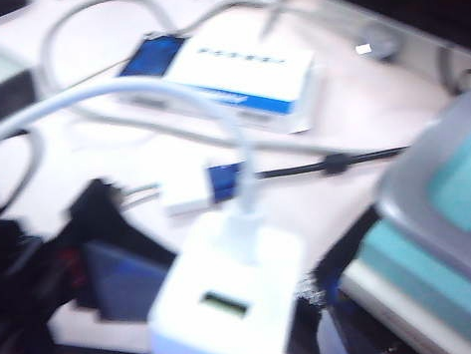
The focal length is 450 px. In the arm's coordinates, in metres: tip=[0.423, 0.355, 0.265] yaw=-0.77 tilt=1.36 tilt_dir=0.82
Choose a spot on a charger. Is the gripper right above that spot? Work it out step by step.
Charger: at (228, 304)
Going straight down, the gripper lands at: (157, 348)
Error right in the image ≈ 0.018 m
Error up in the image ≈ 0.012 m
Image right, in the arm's axes = (cos(yaw), sin(yaw)) = (cos(-0.77), sin(-0.77)) = (0.718, -0.696)
Image up, in the arm's axes = (-sin(yaw), cos(yaw)) = (0.696, 0.718)
Move = error right * image right + error up * image up = 0.018 * (0.718, -0.696) + 0.012 * (0.696, 0.718) = (0.021, -0.004) m
New position = tip + move = (0.423, 0.355) + (0.021, -0.004) = (0.444, 0.351) m
Length of the move = sqrt(0.021^2 + (-0.004)^2) = 0.021 m
Lined up (within 0.02 m)? 0.021 >= 0.02, so no
